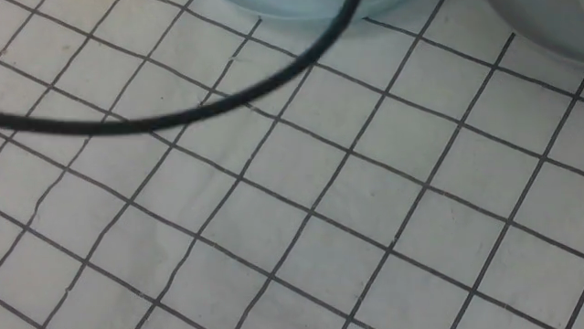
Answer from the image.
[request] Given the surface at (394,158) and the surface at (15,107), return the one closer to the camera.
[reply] the surface at (394,158)
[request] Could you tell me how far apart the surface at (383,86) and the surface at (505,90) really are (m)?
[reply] 0.07 metres
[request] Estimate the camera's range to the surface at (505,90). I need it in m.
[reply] 0.44 metres
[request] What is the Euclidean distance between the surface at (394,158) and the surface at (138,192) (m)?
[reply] 0.15 metres
